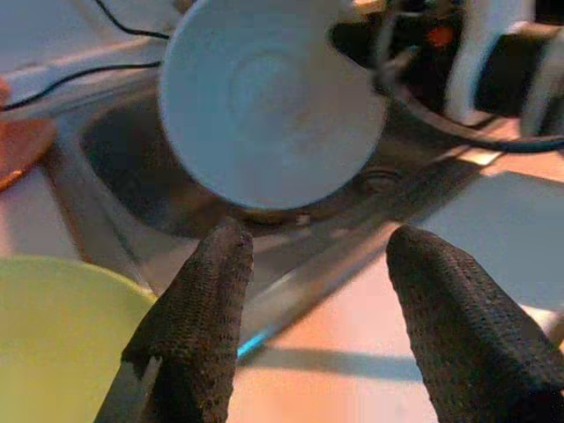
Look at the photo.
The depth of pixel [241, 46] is 10.6 in.
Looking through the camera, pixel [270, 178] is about 11.7 in away.
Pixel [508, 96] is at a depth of 7.0 in.
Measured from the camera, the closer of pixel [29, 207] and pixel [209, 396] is pixel [209, 396].
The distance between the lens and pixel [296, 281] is 7.5 in.
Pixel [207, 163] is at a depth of 11.1 in.
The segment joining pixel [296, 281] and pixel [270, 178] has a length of 5.0 in.
